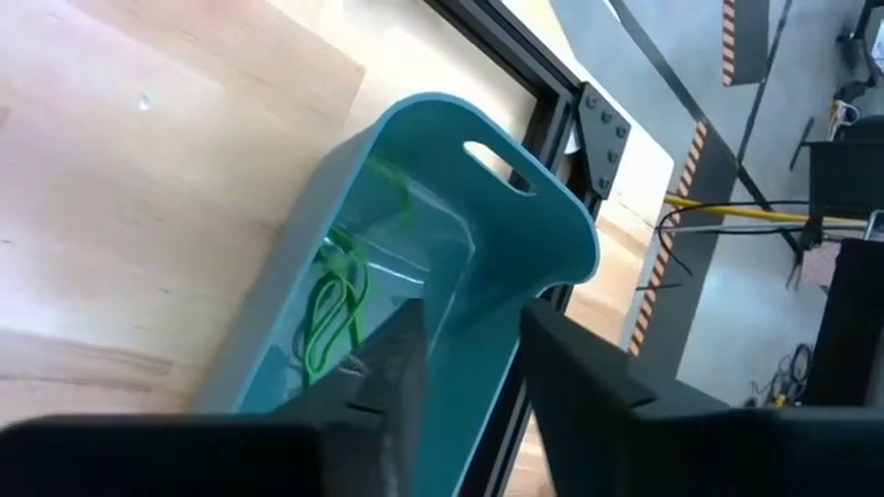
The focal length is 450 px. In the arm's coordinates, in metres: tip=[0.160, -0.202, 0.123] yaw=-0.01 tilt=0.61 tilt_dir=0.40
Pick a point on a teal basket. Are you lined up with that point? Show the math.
Teal basket: at (471, 242)
Spot straight below the gripper: (312, 253)
Gap right in the picture ≈ 0.101 m
Gap up in the picture ≈ -0.002 m
Picture right, in the arm's axes = (cos(yaw), sin(yaw)) = (cos(-0.01), sin(-0.01)) = (1.000, -0.010)
Picture up, in the arm's axes = (-sin(yaw), cos(yaw)) = (0.010, 1.000)
Move = gap right × picture right + gap up × picture up = 0.101 × (1.000, -0.010) + (-0.002) × (0.010, 1.000) = (0.101, -0.003) m
Goal = tip + move = (0.160, -0.202) + (0.101, -0.003) = (0.261, -0.205) m
Distance to move = √(0.101² + (-0.003)²) = 0.101 m
Lined up (within 0.02 m)? 0.101 ≥ 0.02, so no
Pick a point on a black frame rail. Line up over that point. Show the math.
Black frame rail: at (572, 109)
Spot straight below the gripper: (312, 253)
Gap right in the picture ≈ 0.177 m
Gap up in the picture ≈ 0.084 m
Picture right, in the arm's axes = (cos(yaw), sin(yaw)) = (cos(-0.01), sin(-0.01)) = (1.000, -0.010)
Picture up, in the arm's axes = (-sin(yaw), cos(yaw)) = (0.010, 1.000)
Move = gap right × picture right + gap up × picture up = 0.177 × (1.000, -0.010) + 0.084 × (0.010, 1.000) = (0.178, 0.082) m
Goal = tip + move = (0.160, -0.202) + (0.178, 0.082) = (0.338, -0.120) m
Distance to move = √(0.178² + 0.082²) = 0.196 m
Lined up to begin with (within 0.02 m)? 0.196 ≥ 0.02, so no
